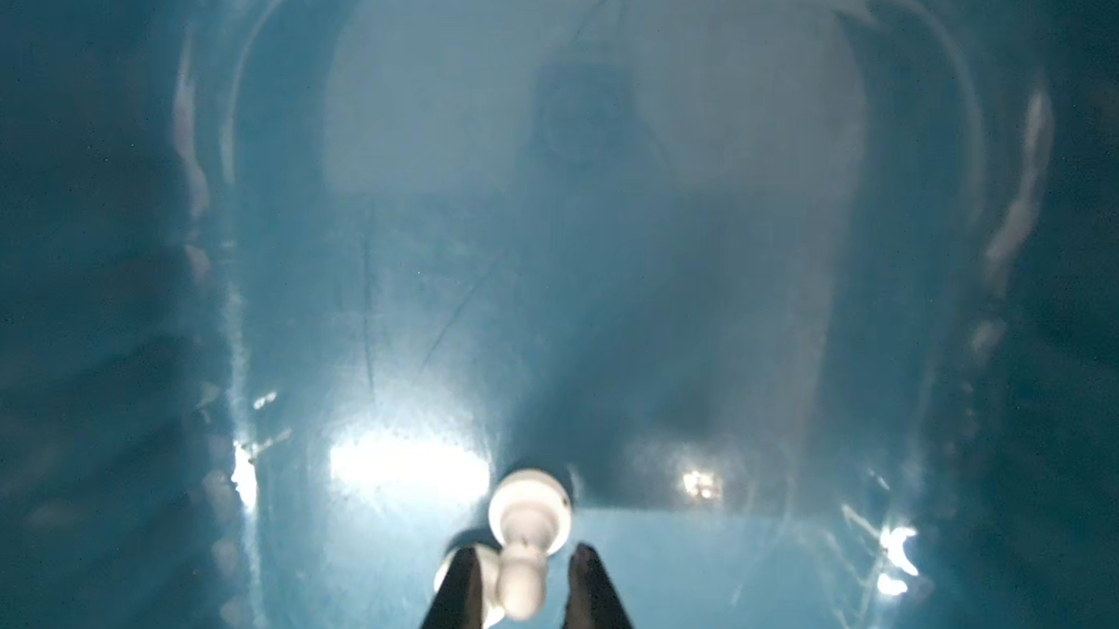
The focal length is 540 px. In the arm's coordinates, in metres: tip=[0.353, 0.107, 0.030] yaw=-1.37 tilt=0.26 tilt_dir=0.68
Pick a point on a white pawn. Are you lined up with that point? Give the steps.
White pawn: at (525, 538)
Where the gripper would land: (513, 577)
Error right in the image: about 0.002 m
Error up in the image: about 0.006 m
Image right, in the arm's axes = (cos(yaw), sin(yaw)) = (cos(-1.37), sin(-1.37)) = (0.199, -0.980)
Image up, in the arm's axes = (-sin(yaw), cos(yaw)) = (0.980, 0.199)
Move = error right * image right + error up * image up = 0.002 * (0.199, -0.980) + 0.006 * (0.980, 0.199) = (0.006, -0.001) m
Target = tip + move = (0.353, 0.107) + (0.006, -0.001) = (0.359, 0.106) m
Distance to move = sqrt(0.006^2 + (-0.001)^2) = 0.006 m
Lined up (within 0.02 m)? 0.006 < 0.02, so yes
